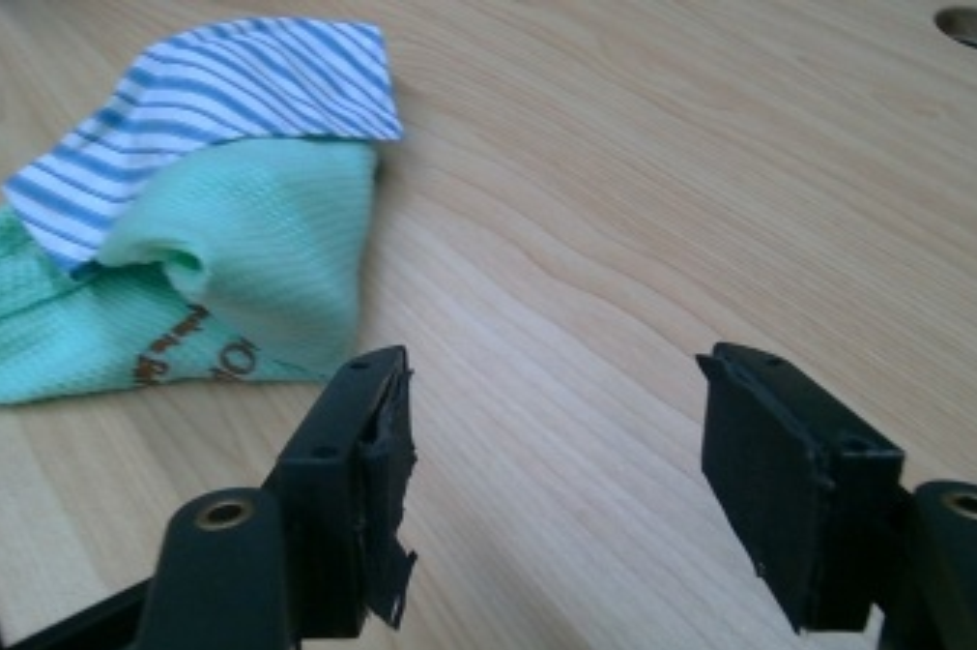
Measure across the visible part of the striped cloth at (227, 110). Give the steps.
Physical size ≈ 13.1 cm
Edges: (11, 199), (381, 48)
Size in the image = √((381 − 11)² + (199 − 48)²) = 400 px
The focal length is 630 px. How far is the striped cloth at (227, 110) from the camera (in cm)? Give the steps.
Distance from the camera = focal length × physical size / size in the image = 630 × 13.1 / 400 = 20.6 cm
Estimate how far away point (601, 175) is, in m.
0.236
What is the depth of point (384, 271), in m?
0.204
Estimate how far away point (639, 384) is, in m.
0.181
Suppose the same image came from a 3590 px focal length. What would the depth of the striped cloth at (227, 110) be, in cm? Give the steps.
Distance from the camera = focal length × physical size / size in the image = 3590 × 13.1 / 400 = 117.6 cm
